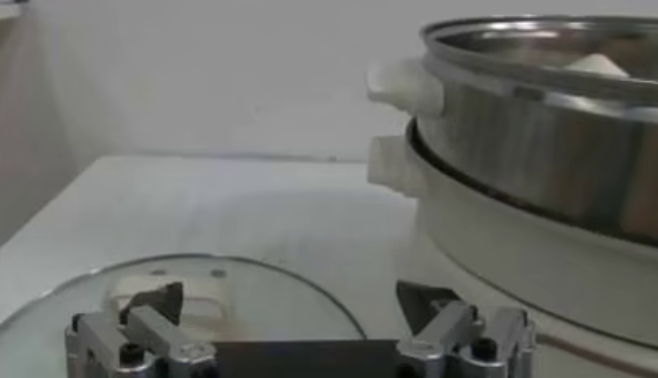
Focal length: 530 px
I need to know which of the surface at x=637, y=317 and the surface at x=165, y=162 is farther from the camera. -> surface at x=165, y=162
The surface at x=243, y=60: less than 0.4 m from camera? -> No
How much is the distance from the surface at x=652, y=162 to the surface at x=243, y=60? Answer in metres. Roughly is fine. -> 0.53
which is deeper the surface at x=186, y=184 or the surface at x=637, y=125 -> surface at x=186, y=184
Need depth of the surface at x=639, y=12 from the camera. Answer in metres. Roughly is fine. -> 0.67
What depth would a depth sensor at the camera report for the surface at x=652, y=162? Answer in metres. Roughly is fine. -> 0.24
